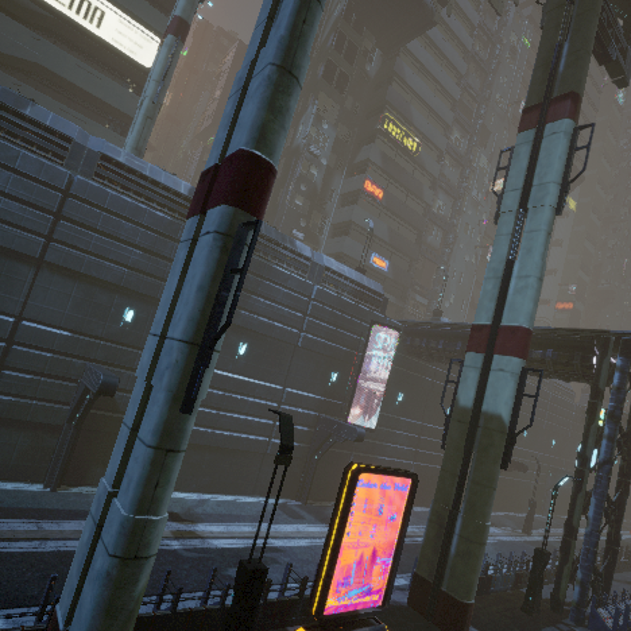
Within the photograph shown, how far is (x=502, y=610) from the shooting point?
15.7 meters

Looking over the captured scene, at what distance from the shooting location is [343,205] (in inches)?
1608

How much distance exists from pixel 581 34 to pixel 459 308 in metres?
37.9

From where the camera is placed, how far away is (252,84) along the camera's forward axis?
29.1 ft

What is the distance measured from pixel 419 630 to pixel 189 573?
7351 mm

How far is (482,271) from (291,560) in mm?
49540

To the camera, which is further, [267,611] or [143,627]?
[267,611]

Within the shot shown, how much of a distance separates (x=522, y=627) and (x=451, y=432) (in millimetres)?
7662

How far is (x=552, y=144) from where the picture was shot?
50.7ft

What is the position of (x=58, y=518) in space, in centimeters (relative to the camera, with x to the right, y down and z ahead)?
(-849, 681, 1484)

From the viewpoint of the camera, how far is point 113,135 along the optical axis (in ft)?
96.7

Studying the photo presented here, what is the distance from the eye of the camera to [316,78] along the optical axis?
38.2 m

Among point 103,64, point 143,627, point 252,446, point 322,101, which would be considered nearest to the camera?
point 143,627

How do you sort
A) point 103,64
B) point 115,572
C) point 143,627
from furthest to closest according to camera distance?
point 103,64
point 143,627
point 115,572

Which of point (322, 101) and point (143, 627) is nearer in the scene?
point (143, 627)

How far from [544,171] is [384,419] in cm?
1781

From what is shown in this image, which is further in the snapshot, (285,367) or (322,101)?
(322,101)

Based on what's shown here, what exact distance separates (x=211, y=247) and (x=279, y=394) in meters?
16.4

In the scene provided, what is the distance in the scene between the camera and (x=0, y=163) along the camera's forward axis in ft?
54.9

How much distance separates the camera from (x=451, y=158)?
5027cm

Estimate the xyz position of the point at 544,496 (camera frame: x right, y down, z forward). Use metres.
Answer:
(22.87, 18.12, 40.37)

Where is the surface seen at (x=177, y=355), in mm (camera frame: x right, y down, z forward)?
(-2315, 698, 7546)

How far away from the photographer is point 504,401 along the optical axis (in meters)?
13.7
